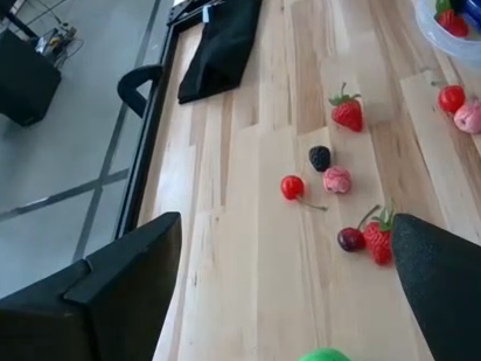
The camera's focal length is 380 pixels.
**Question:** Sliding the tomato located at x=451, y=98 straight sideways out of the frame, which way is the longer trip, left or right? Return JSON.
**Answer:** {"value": "left"}

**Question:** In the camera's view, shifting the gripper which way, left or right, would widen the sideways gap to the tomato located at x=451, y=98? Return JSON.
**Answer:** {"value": "left"}

